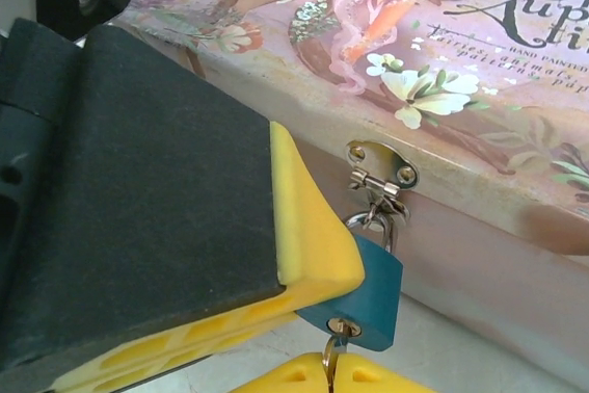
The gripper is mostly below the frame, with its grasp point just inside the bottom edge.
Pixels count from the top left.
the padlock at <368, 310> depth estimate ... 4 inches.
